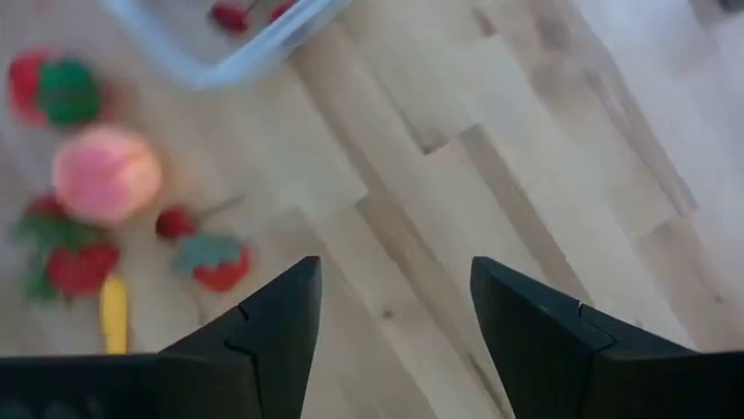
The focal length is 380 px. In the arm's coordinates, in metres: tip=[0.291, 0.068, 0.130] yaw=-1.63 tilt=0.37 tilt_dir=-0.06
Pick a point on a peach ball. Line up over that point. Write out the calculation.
Peach ball: pixel (105, 175)
Where the gripper would land: (386, 238)
Error right in the image ≈ -0.151 m
Error up in the image ≈ 0.036 m
Image right, in the arm's axes = (cos(yaw), sin(yaw)) = (cos(-1.63), sin(-1.63)) = (-0.059, -0.998)
Image up, in the arm's axes = (-sin(yaw), cos(yaw)) = (0.998, -0.059)
Move = error right · image right + error up · image up = -0.151 · (-0.059, -0.998) + 0.036 · (0.998, -0.059) = (0.045, 0.149) m
Goal = tip + move = (0.291, 0.068) + (0.045, 0.149) = (0.336, 0.217) m
Length of the move = √(0.045² + 0.149²) = 0.156 m
Already lined up (within 0.02 m)? 0.156 ≥ 0.02, so no
